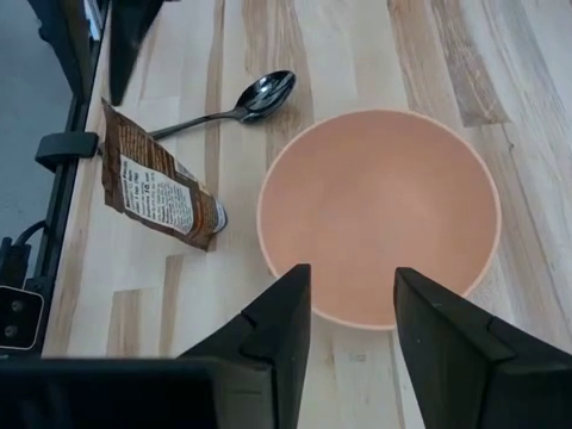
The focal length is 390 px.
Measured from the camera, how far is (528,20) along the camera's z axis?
0.358 metres

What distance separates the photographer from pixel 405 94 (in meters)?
0.352

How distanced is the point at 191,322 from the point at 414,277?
25.0cm

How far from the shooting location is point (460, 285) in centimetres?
21.9

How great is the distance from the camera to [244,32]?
1.382ft

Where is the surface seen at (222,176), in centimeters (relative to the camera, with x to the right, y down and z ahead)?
(-5.6, -3.4, 35.5)

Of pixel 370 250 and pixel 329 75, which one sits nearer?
pixel 370 250

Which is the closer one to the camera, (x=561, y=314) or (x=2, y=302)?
(x=561, y=314)

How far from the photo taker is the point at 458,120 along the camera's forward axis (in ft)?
1.086

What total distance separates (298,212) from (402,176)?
8.3cm

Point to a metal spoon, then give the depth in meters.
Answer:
[265, 97], 0.352 meters

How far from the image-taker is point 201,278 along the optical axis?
12.64 inches

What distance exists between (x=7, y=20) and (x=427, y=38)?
222.5 centimetres

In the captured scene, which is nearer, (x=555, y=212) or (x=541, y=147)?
(x=555, y=212)

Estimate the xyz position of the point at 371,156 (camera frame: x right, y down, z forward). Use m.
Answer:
(0.065, -0.044, 0.289)

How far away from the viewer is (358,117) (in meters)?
0.267

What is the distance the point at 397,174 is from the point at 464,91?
0.126 meters

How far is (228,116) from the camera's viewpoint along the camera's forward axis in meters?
0.376
